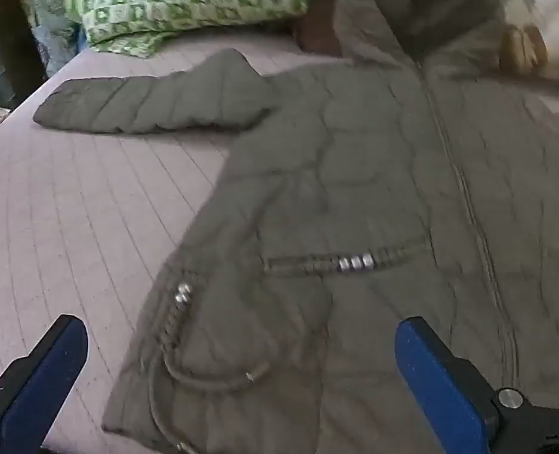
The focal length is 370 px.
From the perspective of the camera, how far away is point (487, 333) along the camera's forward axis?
21.6cm

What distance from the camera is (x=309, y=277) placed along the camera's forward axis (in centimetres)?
26.8

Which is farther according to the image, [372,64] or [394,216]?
[372,64]

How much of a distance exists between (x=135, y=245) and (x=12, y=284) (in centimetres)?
14.9

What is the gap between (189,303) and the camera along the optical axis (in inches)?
10.00

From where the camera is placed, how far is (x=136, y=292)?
0.303 metres

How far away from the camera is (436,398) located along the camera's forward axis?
0.082m

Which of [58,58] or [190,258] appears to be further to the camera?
[58,58]

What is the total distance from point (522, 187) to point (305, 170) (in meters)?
0.245

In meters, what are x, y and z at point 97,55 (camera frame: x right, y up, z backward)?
(-0.404, 0.389, -0.690)

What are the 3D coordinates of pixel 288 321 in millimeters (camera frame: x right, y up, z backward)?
(7, -63, -240)

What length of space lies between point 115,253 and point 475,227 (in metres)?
0.342

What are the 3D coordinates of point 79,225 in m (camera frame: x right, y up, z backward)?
(-0.223, 0.000, -0.368)

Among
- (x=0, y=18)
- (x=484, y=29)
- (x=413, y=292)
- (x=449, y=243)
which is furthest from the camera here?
(x=0, y=18)

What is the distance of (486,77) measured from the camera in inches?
20.34

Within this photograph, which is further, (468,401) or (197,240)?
(197,240)

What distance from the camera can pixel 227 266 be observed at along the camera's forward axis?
27.8cm

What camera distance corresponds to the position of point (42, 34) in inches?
30.95

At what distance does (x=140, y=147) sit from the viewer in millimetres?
468

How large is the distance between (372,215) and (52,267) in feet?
1.046

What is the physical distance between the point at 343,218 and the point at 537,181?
248mm

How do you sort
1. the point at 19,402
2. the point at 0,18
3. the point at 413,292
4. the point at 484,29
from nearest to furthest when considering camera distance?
1. the point at 19,402
2. the point at 413,292
3. the point at 484,29
4. the point at 0,18

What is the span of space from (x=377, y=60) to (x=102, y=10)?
0.585 m
